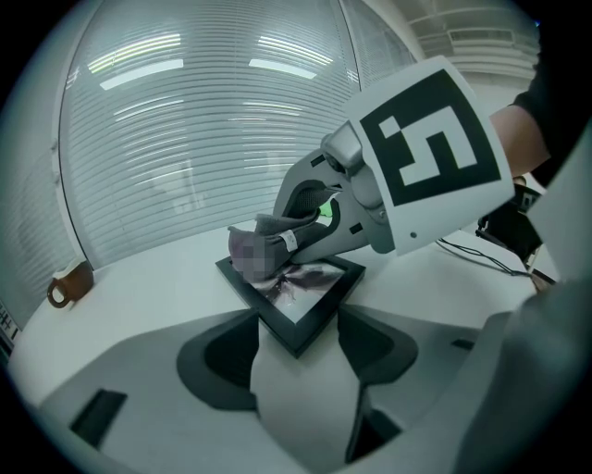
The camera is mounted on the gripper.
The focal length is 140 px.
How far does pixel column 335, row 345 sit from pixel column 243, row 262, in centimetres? 11.9 cm
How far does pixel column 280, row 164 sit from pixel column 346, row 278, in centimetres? 40.6 cm
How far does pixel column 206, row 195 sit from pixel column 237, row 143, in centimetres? 16.7 cm
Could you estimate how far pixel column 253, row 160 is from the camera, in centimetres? 36.9 cm
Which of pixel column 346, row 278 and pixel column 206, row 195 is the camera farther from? pixel column 206, row 195
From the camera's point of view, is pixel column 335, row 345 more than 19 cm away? no
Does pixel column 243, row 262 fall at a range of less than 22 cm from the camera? yes
